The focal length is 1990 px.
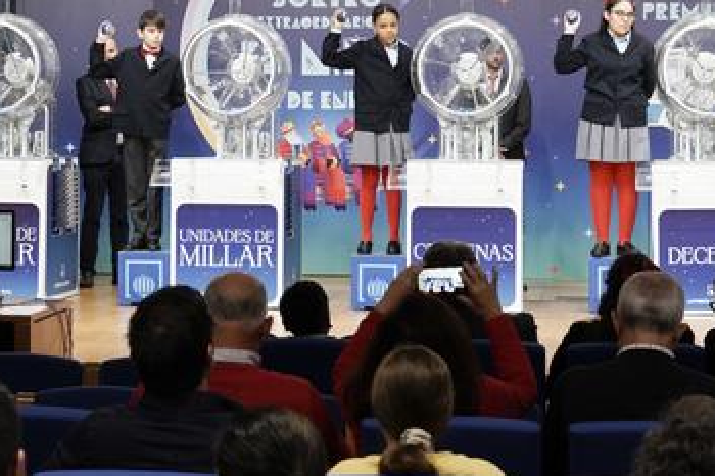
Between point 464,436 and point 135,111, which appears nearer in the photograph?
point 464,436

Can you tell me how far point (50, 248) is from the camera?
11456mm

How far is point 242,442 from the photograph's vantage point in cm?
267

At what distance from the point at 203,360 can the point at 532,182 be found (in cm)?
1108

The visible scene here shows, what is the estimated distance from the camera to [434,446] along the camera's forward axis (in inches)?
157

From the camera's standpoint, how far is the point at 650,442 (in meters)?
2.59

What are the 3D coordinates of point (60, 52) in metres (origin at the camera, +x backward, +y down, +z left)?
(-15.03, -1.41, 2.26)

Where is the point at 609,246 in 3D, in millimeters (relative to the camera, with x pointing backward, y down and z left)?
(-12250, 49, -1544)

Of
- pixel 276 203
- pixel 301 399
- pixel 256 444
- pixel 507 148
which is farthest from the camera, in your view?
pixel 507 148

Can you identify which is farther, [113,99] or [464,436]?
[113,99]

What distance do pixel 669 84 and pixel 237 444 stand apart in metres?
8.98

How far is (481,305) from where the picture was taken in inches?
217

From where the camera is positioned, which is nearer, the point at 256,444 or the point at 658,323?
the point at 256,444

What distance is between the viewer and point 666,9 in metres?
14.8

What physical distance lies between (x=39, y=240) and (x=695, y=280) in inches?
146

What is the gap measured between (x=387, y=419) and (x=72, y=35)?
1164 cm

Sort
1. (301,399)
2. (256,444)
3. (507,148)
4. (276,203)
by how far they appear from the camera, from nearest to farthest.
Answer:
(256,444) → (301,399) → (276,203) → (507,148)

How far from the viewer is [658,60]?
37.5ft

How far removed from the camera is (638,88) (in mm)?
11918

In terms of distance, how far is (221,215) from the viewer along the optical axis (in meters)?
11.1

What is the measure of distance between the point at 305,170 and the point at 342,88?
682 mm

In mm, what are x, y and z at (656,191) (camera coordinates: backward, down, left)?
(-11190, -264, -1674)

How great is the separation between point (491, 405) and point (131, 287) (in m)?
6.75
